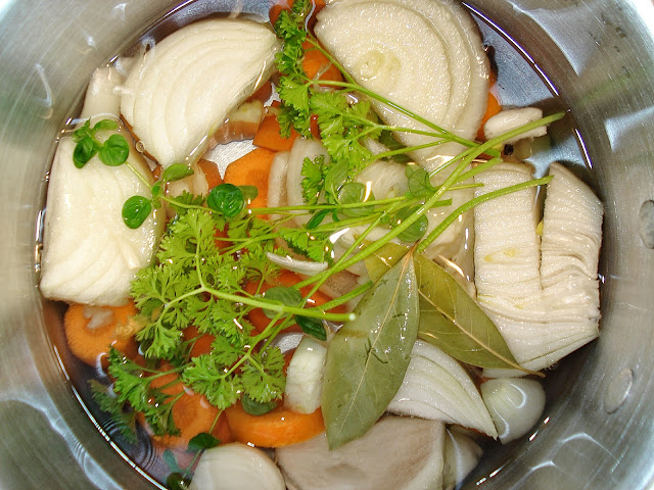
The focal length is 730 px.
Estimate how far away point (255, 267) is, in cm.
24.5
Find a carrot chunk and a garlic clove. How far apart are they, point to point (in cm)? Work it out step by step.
Carrot chunk: pixel (273, 426), depth ≈ 25.1 cm
Garlic clove: pixel (513, 405), depth ≈ 25.7 cm
Difference across the image ≈ 8.5 cm
Depth difference = 25.7 - 25.1 = 0.6 cm
Straight-line distance = √(difference across the image² + depth difference²) = √(8.5² + 0.6²) = 8.5 cm
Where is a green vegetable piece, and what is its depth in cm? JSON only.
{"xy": [371, 354], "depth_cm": 23.4}
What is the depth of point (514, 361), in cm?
24.5
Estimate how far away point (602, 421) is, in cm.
24.6
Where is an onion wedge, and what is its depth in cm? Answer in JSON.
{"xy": [194, 84], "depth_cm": 25.2}
